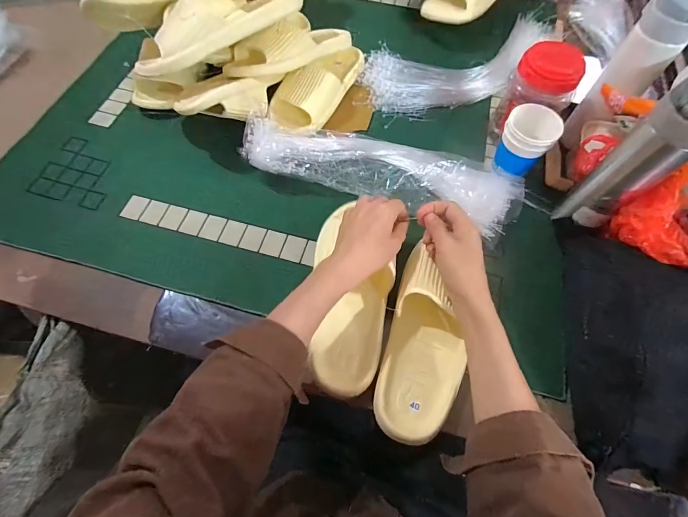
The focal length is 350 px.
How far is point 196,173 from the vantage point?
56.1 cm

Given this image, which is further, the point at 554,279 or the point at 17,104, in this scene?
the point at 17,104

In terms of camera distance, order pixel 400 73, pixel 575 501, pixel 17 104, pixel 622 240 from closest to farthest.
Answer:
pixel 575 501 → pixel 622 240 → pixel 400 73 → pixel 17 104

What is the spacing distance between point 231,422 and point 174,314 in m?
0.229

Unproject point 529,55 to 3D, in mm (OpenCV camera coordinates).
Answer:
(266, -291, 505)

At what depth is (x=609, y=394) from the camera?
0.379 metres

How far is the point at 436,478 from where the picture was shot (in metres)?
0.481

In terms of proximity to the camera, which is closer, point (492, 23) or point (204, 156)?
point (204, 156)

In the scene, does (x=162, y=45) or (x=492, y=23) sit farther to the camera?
(x=492, y=23)

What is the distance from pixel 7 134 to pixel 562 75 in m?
1.047

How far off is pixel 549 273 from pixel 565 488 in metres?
0.263

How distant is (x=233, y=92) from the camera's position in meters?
0.536

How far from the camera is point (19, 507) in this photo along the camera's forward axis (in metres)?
0.359

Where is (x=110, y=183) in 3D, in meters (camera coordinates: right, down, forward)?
(-0.373, -0.120, 0.561)

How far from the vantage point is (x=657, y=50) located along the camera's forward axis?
45.6cm

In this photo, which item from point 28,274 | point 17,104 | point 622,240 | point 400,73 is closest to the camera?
point 622,240

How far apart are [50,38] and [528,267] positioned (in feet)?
3.427

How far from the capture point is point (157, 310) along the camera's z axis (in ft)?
1.528

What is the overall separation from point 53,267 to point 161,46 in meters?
0.350

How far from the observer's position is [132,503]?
0.775ft

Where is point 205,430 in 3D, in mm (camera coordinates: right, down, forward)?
(-105, 131, 268)

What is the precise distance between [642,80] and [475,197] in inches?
10.89

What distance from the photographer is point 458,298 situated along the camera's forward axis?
37.2cm
